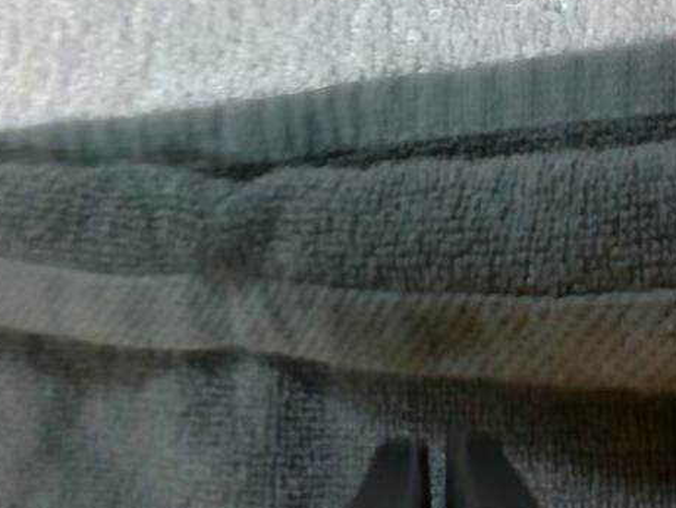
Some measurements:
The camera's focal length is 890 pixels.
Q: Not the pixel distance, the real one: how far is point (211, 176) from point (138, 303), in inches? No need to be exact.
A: 1in
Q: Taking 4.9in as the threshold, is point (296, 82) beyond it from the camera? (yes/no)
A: yes
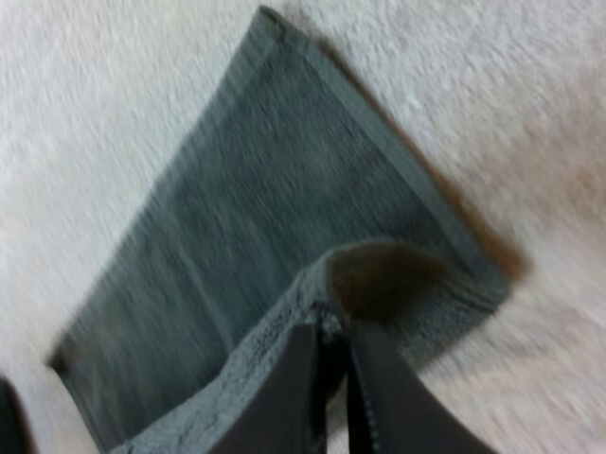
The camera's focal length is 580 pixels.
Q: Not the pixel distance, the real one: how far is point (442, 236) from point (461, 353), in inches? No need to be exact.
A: 2in
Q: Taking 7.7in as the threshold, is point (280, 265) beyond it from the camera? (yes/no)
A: yes
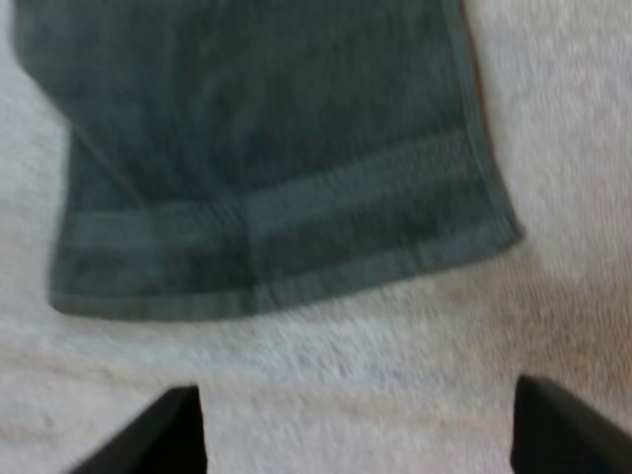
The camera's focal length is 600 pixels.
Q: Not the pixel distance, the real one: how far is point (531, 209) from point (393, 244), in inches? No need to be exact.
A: 3in
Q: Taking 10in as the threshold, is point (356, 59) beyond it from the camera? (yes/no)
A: yes
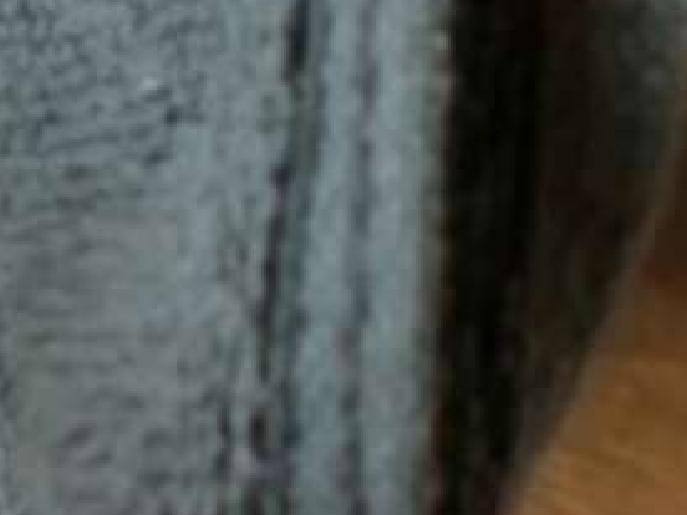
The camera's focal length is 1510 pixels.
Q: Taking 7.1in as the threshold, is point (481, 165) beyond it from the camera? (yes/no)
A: no
